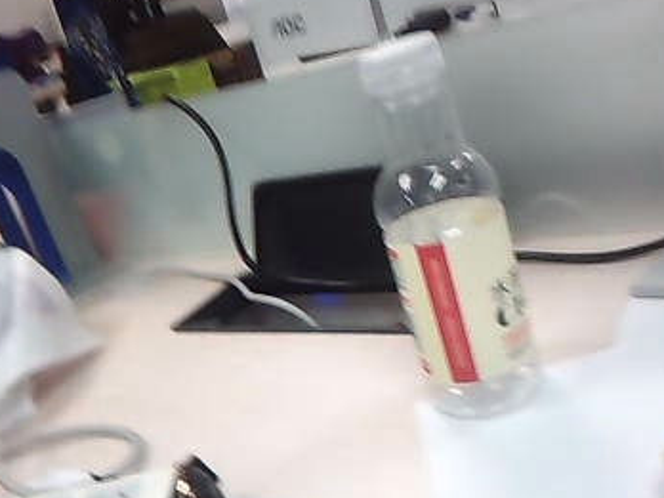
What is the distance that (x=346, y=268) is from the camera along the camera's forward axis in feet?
2.341

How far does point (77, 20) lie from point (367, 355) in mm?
654

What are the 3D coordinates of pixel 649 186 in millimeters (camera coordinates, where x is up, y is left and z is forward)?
(43, -221, 619)

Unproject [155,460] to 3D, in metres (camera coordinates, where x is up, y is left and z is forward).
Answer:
(-0.132, 0.110, 0.533)

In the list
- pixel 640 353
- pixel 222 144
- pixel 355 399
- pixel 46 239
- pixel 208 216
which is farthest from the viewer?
pixel 46 239

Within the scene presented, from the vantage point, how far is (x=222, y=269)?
83.7 centimetres

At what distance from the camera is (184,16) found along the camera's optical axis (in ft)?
3.606

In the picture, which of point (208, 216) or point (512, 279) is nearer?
point (512, 279)

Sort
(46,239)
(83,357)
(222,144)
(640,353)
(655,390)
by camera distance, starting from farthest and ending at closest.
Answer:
(46,239) → (222,144) → (83,357) → (640,353) → (655,390)

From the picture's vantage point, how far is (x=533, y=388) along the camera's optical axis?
474mm

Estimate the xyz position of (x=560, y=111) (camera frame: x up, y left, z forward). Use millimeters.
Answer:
(97, -161, 629)

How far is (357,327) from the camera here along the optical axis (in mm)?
627

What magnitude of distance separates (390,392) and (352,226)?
0.703 feet

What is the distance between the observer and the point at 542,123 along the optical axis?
0.640 meters

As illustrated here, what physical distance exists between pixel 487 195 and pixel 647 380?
0.131m

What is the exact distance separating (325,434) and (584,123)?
0.960 ft

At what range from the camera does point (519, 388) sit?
0.467 m

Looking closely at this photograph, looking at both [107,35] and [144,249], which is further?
[107,35]

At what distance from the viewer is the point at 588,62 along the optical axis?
60.3 cm

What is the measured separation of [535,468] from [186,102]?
20.02 inches

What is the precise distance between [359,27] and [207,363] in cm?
42.3

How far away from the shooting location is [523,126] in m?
0.648

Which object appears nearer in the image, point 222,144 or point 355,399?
point 355,399
